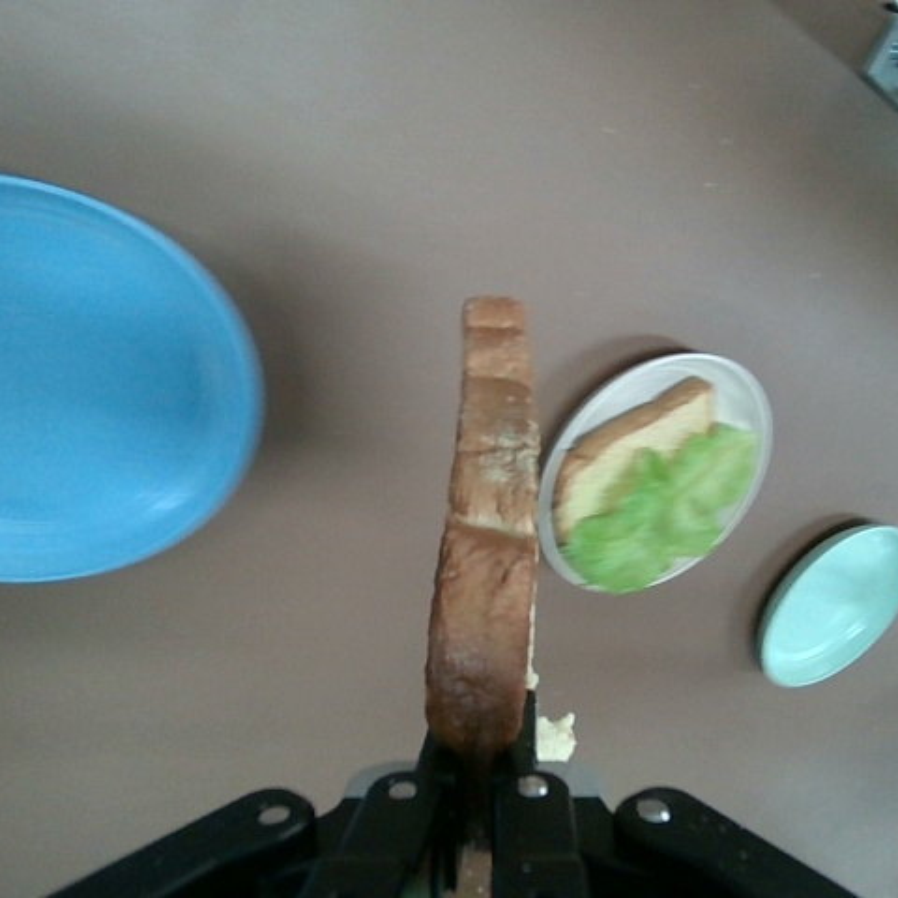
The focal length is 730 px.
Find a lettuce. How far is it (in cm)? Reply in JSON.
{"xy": [659, 519], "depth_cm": 54.8}
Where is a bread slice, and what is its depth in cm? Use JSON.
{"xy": [659, 425], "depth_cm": 51.7}
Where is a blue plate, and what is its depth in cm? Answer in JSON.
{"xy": [94, 378], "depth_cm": 35.6}
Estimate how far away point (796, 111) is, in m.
0.477
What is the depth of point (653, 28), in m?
0.410
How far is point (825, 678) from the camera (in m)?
0.852
